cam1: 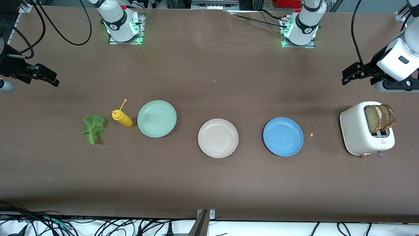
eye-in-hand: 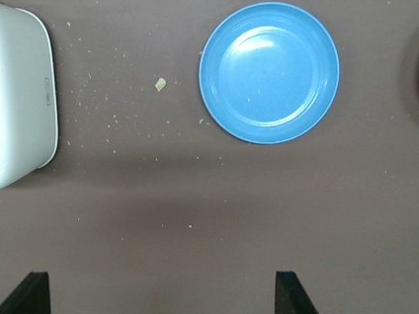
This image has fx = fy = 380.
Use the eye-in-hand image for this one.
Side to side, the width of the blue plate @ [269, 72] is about 7.8 inches.
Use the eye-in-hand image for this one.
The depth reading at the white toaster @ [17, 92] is 17.1 inches.
